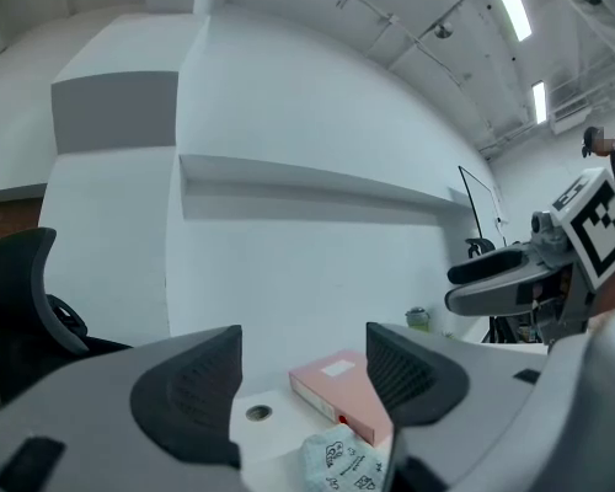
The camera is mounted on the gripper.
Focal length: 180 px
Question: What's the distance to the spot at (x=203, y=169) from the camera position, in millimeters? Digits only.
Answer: 526

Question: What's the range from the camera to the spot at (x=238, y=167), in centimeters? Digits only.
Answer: 56.1

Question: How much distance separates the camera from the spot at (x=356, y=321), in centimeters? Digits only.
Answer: 78.1

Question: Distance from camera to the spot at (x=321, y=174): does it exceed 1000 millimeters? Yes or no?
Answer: no

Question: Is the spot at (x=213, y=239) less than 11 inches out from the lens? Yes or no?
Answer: no

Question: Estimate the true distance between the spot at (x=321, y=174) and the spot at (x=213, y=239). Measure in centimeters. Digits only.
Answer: 46.1

